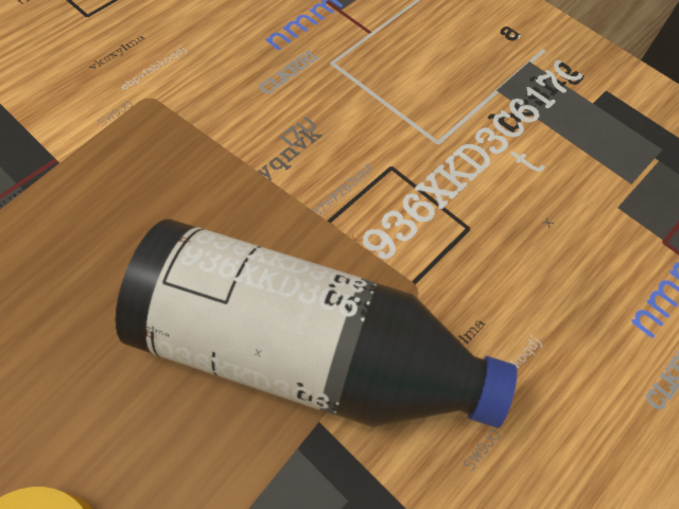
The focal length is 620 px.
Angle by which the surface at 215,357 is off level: 65°
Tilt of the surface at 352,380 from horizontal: 44°
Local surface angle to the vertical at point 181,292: 70°
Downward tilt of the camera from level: 62°
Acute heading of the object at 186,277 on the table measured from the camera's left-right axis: 18°
